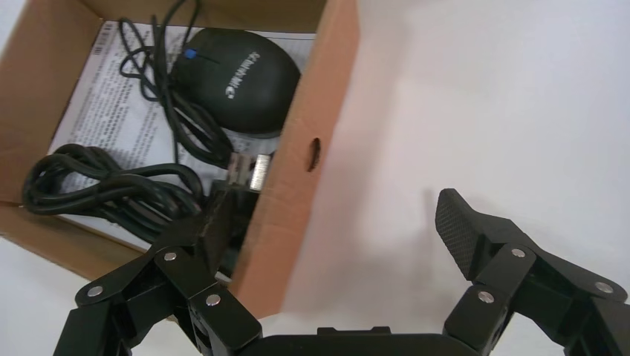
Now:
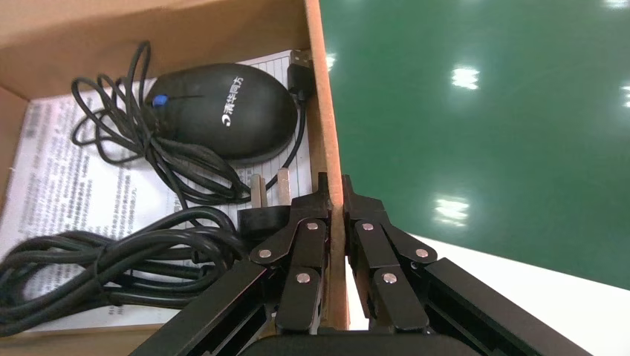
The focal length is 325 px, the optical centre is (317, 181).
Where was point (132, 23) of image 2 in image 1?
out of view
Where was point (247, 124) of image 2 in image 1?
moved
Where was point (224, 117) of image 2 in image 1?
moved
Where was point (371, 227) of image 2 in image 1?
on the gripper
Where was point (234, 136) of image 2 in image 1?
moved
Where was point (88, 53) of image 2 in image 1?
out of view
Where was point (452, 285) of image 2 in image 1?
on the gripper
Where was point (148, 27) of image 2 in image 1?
out of view
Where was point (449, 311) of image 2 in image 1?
on the gripper
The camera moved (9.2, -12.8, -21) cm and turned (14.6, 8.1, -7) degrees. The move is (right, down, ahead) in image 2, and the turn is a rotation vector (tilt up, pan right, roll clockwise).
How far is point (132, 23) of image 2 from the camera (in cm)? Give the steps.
Same point in image 1: out of view, so can't triangulate
Estimated depth ≈ 19.7 cm
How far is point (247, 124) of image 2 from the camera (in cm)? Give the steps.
Same point in image 1: it moved, so can't triangulate
Estimated depth ≈ 18.7 cm
